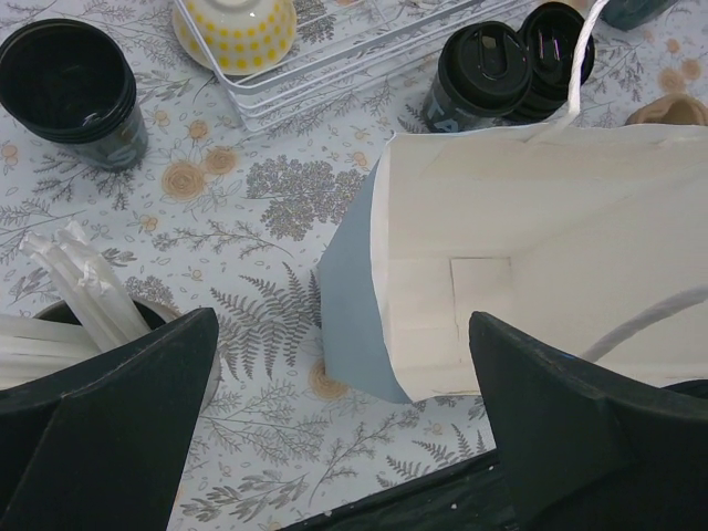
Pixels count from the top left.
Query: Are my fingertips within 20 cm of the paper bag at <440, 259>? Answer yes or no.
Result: No.
